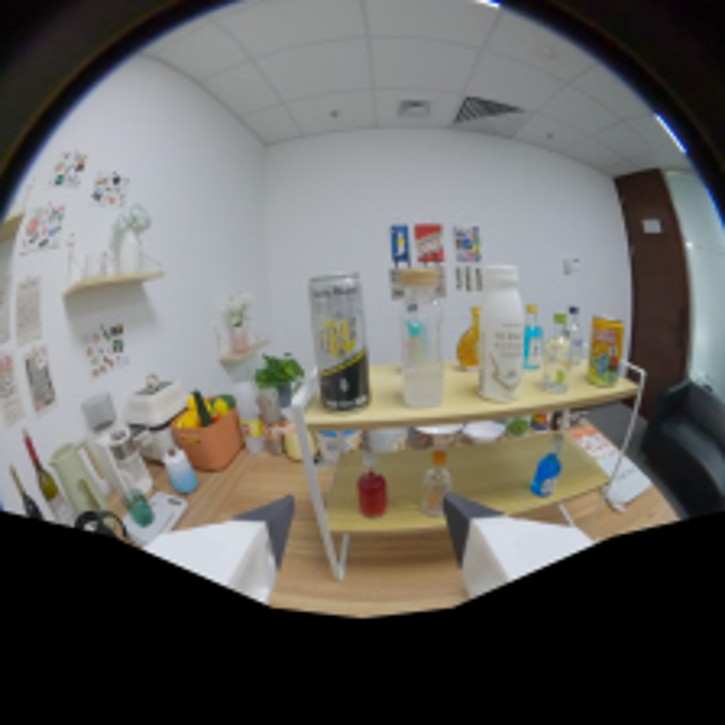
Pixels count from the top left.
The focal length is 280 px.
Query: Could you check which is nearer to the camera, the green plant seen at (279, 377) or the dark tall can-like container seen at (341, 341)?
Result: The dark tall can-like container.
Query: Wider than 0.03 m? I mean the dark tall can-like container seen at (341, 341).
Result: Yes
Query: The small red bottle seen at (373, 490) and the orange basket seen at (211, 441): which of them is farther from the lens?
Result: Farther: the orange basket
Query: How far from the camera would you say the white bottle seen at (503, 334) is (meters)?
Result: Approximately 0.27 m.
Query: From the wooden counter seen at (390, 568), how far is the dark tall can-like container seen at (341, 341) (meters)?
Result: Around 0.41 m.
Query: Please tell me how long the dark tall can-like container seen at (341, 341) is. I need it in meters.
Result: About 0.14 m, I think.
